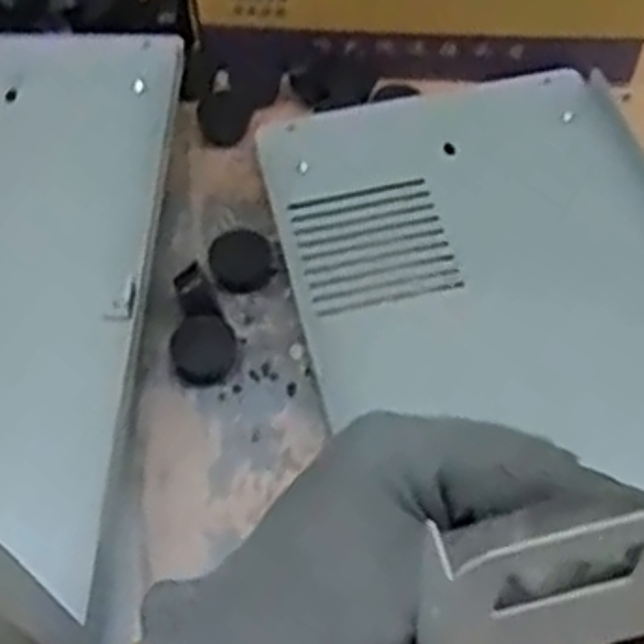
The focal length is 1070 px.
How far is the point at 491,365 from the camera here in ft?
1.320

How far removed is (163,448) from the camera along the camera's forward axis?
1.318ft

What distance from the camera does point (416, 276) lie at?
0.425m

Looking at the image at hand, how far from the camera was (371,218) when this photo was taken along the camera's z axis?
441mm

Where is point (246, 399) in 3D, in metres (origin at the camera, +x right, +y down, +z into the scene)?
(-0.029, 0.029, 0.409)

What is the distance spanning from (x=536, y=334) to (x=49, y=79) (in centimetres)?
23.3

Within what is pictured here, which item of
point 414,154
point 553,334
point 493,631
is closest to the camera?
point 493,631

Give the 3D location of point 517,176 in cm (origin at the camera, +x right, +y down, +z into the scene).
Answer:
(8.1, -6.0, 44.3)

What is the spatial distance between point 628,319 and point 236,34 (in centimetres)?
22.2

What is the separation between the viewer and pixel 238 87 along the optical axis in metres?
0.492

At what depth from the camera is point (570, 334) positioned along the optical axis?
15.90 inches

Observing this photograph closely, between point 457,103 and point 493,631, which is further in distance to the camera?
point 457,103

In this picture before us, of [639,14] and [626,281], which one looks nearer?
[626,281]

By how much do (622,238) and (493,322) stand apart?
2.47 inches

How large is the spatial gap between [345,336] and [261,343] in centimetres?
3.4

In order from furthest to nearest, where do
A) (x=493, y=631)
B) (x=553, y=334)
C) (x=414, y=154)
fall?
(x=414, y=154), (x=553, y=334), (x=493, y=631)

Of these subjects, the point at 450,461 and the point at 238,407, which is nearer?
the point at 450,461

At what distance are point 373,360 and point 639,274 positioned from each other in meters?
0.108

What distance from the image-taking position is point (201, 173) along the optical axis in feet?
1.553

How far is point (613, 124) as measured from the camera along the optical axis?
1.495 feet

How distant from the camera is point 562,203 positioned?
43.3 cm

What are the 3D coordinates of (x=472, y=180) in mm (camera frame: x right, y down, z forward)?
(63, -59, 446)

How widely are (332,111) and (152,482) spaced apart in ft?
0.608
